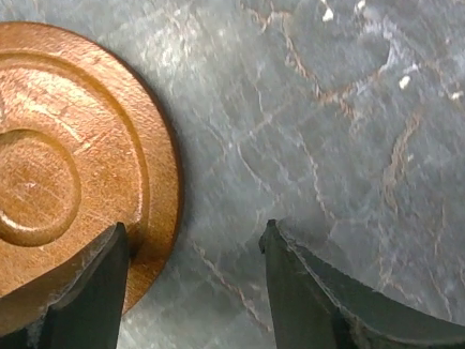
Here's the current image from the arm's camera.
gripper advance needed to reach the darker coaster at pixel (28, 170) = 0.9 inches
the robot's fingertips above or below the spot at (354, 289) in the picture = above
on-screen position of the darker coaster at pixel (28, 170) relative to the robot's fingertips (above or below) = above
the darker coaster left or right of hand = left
